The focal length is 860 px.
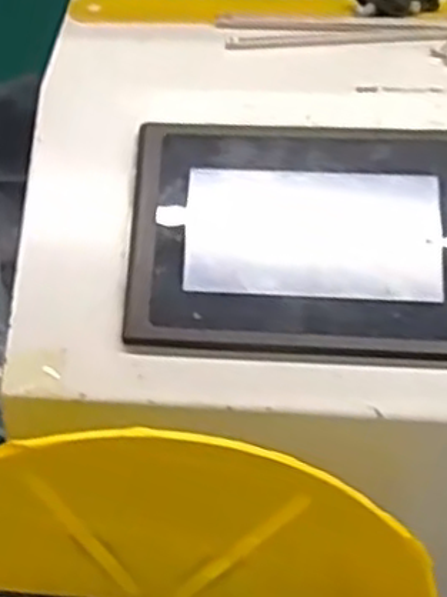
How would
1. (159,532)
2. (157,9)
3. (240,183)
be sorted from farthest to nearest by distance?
(157,9) → (240,183) → (159,532)

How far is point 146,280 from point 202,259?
23 mm

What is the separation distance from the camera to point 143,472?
274mm

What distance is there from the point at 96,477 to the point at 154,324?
7.2 cm

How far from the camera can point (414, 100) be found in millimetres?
381

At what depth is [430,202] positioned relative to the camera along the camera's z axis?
0.36m

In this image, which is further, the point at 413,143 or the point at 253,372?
the point at 413,143

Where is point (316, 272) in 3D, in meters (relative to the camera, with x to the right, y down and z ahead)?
(0.034, -0.009, 0.343)

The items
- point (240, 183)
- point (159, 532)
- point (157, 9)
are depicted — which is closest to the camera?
point (159, 532)

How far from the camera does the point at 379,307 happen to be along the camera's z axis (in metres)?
0.34

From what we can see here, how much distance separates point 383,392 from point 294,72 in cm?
15.1

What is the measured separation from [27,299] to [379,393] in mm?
137

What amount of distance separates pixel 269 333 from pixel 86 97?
133 mm

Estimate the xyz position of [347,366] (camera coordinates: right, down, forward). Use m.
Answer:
(0.045, 0.026, 0.326)

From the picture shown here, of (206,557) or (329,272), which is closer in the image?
(206,557)

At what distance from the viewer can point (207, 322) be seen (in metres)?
0.33

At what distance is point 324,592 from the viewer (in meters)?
0.31

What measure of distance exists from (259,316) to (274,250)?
2.9 centimetres

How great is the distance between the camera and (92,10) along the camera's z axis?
44.0 cm

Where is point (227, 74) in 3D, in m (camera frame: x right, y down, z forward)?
(0.000, -0.095, 0.391)

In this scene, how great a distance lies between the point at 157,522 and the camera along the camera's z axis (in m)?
0.29

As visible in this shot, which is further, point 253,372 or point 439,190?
point 439,190

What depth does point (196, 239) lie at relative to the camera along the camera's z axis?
342mm
